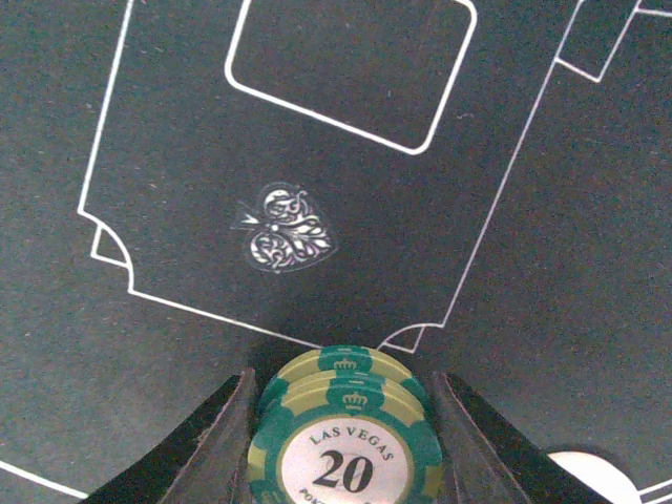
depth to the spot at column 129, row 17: 3.1 inches
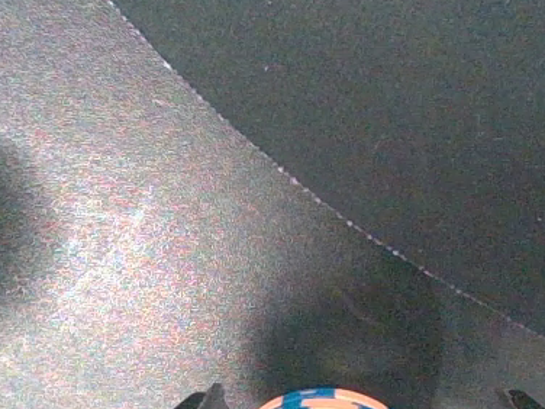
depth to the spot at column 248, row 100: 3.8 inches
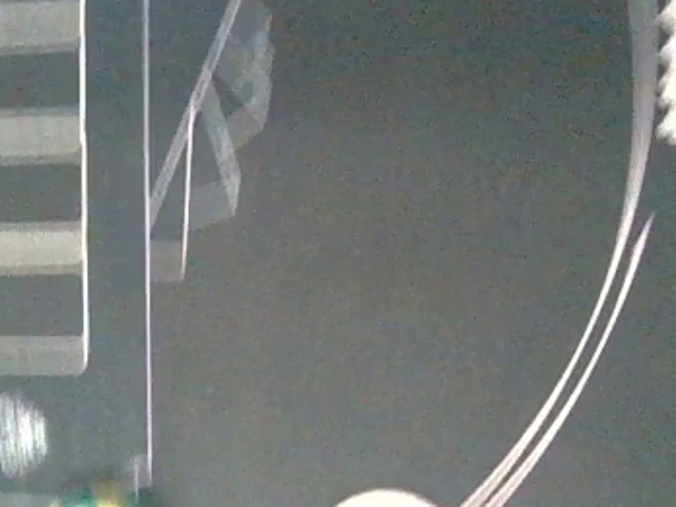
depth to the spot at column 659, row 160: 9.3 inches
